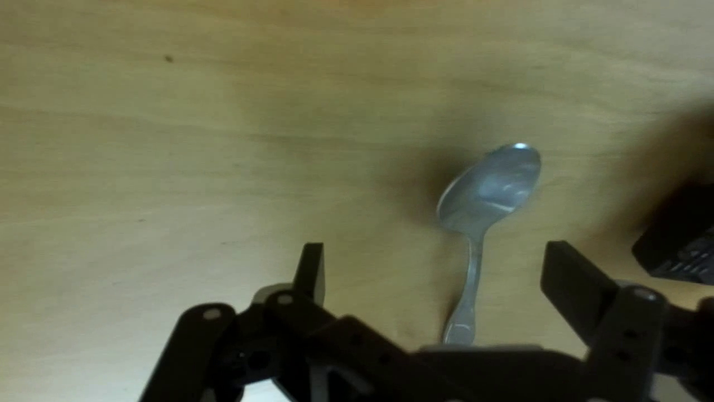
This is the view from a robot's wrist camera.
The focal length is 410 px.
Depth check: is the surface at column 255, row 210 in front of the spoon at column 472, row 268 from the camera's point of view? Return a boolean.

True

